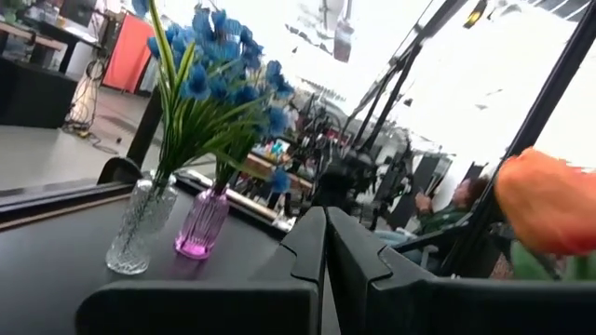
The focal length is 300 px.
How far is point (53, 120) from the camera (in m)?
3.078
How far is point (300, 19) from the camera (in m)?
5.065
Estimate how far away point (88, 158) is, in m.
2.873
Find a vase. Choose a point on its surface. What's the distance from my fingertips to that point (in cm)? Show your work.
Where the fingertips would meet: at (327, 222), depth ≈ 11.0 cm
Vase: at (154, 195), depth ≈ 38.3 cm
Forward = object depth - fingertip depth = 38.3 - 11.0 = 27.3 cm
Right of the fingertips ≈ -19.6 cm
Down from the fingertips ≈ 1.4 cm
Total distance = √(forward² + right² + down²) = √(27.3² + (-19.6)² + 1.4²) = 33.6 cm
